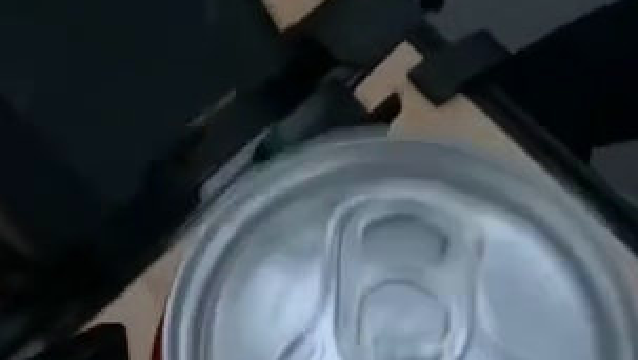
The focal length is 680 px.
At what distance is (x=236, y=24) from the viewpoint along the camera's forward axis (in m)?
0.10

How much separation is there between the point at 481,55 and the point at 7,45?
12.77 inches

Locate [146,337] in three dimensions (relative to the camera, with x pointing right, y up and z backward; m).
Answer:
(-0.075, -0.068, -0.289)

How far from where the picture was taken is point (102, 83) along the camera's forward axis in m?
0.09

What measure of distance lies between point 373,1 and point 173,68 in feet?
0.28

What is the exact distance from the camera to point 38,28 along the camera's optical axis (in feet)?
0.29

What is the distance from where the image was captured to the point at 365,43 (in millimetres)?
166

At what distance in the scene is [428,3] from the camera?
2.160 feet

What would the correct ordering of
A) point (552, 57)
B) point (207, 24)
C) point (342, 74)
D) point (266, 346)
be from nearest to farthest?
point (266, 346) → point (207, 24) → point (342, 74) → point (552, 57)

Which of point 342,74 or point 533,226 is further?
point 342,74

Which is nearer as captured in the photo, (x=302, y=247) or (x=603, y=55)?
(x=302, y=247)

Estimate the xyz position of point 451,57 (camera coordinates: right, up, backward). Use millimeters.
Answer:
(72, 66, -380)

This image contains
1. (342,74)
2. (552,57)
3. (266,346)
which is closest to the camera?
(266,346)

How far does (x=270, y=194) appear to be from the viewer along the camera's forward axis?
88 millimetres

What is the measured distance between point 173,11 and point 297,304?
4.6cm

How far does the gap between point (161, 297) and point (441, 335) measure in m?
0.24

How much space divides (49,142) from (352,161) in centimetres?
3.9

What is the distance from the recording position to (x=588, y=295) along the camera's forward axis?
0.276ft

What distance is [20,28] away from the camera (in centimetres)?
8.7

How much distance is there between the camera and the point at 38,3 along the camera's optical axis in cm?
8.9

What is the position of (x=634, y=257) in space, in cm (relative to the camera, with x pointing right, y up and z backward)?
(15.2, -3.8, -32.7)

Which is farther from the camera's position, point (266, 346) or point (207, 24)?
point (207, 24)
